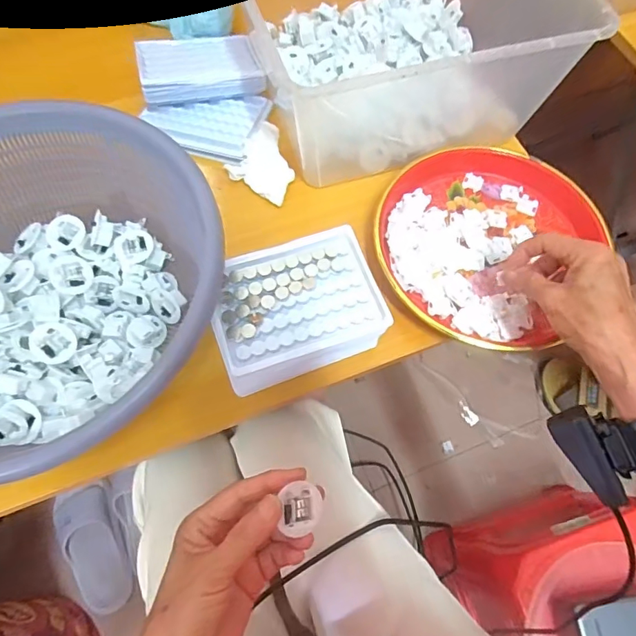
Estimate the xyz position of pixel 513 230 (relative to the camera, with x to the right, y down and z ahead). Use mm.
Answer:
(198, -89, 478)

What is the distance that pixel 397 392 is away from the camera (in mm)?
919

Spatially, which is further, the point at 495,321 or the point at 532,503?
the point at 532,503

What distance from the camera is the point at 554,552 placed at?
567 millimetres

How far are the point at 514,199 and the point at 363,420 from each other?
52.2 cm

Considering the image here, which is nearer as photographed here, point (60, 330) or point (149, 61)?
point (60, 330)

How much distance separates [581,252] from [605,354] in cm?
7.8

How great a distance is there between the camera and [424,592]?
40.1 cm

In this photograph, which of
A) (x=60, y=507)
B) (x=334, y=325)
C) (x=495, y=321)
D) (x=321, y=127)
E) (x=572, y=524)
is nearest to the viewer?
(x=334, y=325)

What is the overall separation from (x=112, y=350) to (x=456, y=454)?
0.683m

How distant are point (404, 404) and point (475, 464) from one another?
164mm

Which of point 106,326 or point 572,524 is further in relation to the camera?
point 572,524

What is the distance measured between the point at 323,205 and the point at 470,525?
2.013 ft

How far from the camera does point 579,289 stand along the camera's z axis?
344mm

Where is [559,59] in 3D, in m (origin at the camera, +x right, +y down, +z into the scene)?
(0.226, -0.243, 0.444)

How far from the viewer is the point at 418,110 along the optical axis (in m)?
0.505

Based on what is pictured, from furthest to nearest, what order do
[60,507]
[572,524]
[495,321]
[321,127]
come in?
[60,507], [572,524], [321,127], [495,321]

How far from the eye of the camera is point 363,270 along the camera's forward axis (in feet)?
1.278

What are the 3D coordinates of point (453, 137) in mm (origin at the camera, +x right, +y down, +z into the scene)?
(148, -197, 515)

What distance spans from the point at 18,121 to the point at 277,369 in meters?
0.284

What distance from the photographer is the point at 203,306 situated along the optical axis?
0.318 m

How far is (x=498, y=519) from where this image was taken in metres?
0.798

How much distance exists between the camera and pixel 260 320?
367mm
